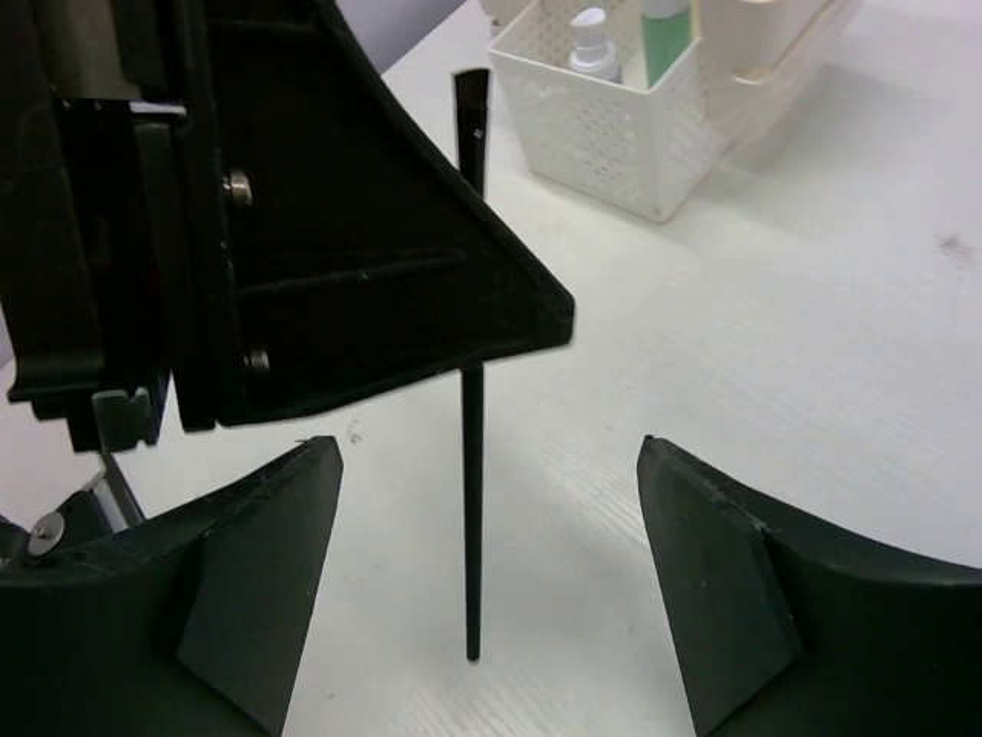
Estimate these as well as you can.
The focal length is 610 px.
[request] Does the green bottle at 663,28 lie to the right of the gripper in the frame?
[reply] Yes.
[request] right or left: which way should the white-capped bottle at 588,39 be moved, in this photo, to come into line with the gripper?
[reply] Left.
